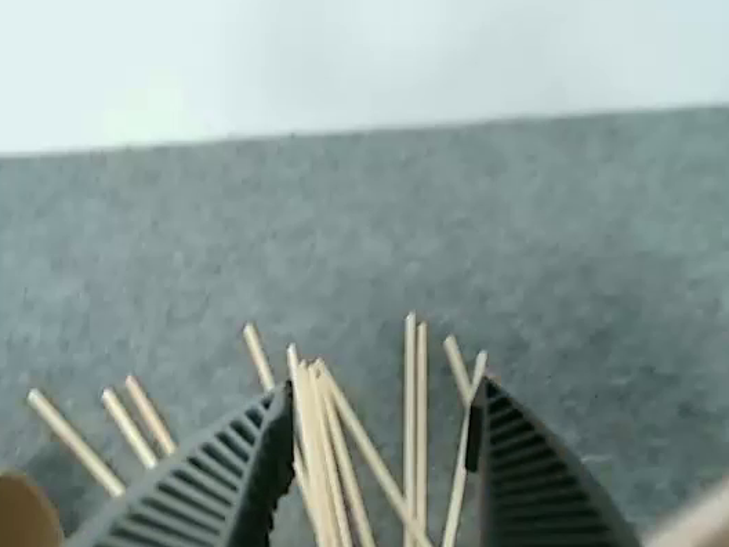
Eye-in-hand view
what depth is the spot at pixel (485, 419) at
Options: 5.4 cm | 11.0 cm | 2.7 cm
11.0 cm
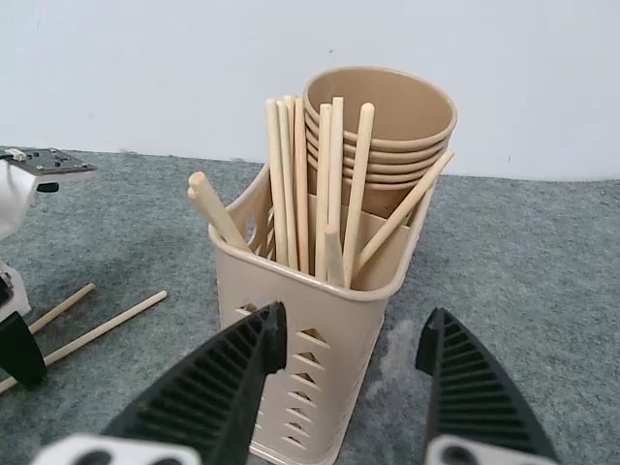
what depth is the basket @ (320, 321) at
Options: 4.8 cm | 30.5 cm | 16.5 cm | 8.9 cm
16.5 cm
